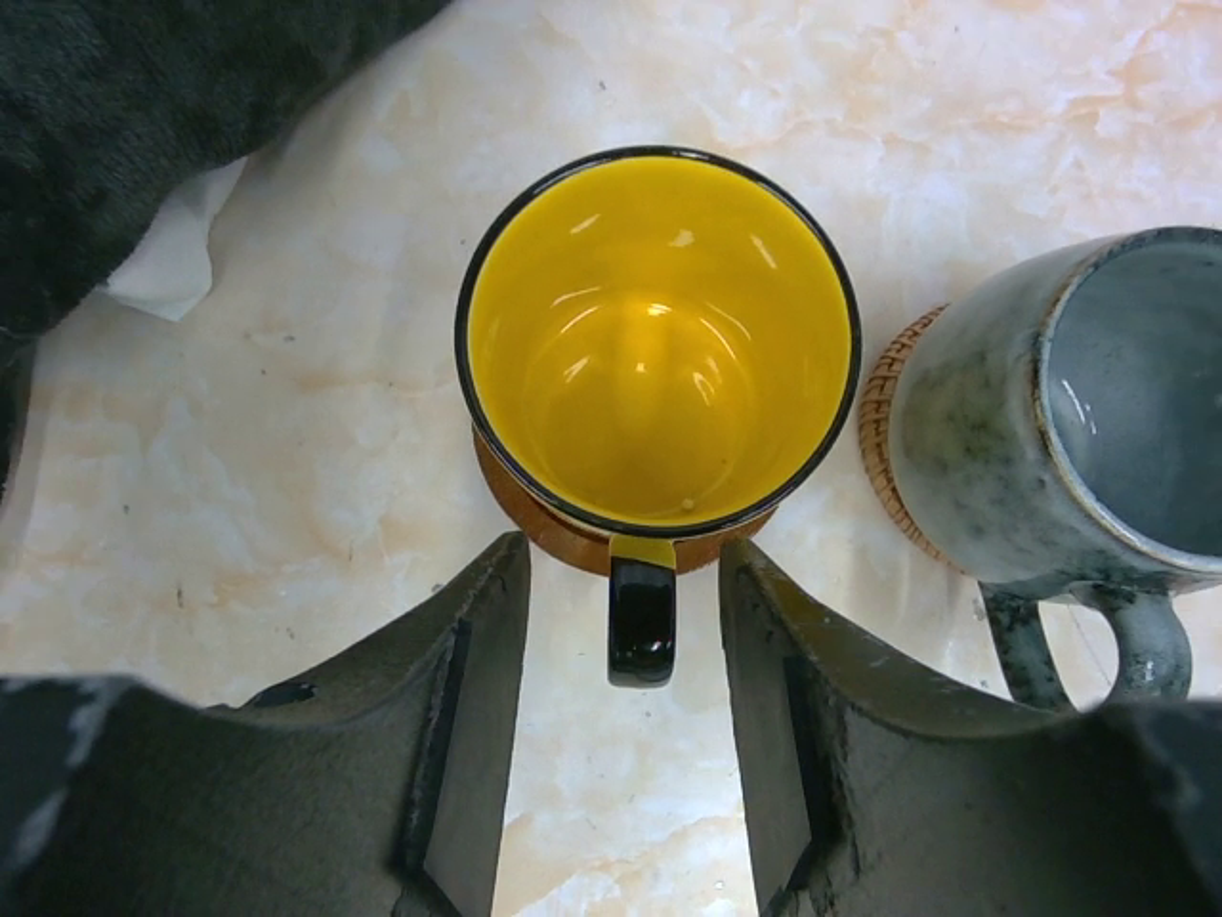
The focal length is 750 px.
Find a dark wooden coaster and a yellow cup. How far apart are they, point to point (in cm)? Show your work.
Dark wooden coaster: pixel (575, 545), depth ≈ 23.8 cm
Yellow cup: pixel (659, 329), depth ≈ 22.6 cm
Offset in the image plane ≈ 7.1 cm
Depth offset = 23.8 − 22.6 = 1.2 cm
Distance = √(offset in the image plane² + depth offset²) = √(7.1² + 1.2²) = 7.2 cm
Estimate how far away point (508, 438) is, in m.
0.169
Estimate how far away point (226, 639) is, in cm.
23.8
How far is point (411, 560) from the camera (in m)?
0.244
